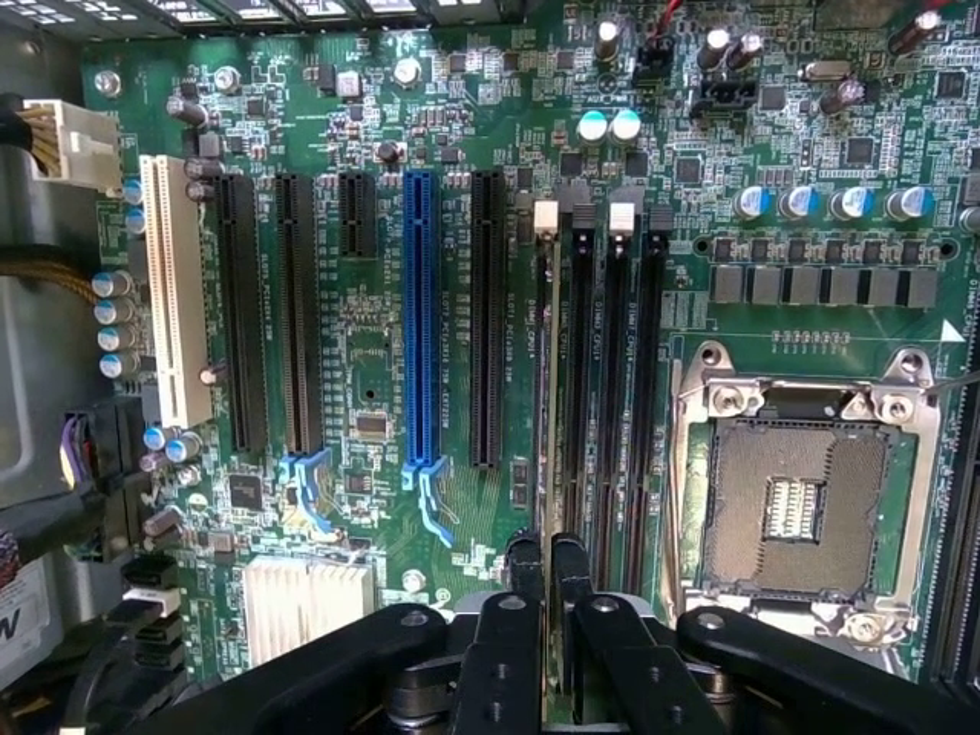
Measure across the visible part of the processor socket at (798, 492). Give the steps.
True span ≈ 7.7 cm
Edges: (668, 483), (928, 501)
Span in the image = √((928 - 668)² + (501 - 483)²) = 261 px
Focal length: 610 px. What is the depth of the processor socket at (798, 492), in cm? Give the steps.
Distance = focal length · true span / span in the image = 610 · 7.7 / 261 = 18.0 cm
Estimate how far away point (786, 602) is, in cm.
18.9
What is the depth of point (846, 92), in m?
0.154
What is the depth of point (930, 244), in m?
0.167
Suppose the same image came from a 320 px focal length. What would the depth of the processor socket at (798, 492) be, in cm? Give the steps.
Distance = focal length · true span / span in the image = 320 · 7.7 / 261 = 9.4 cm
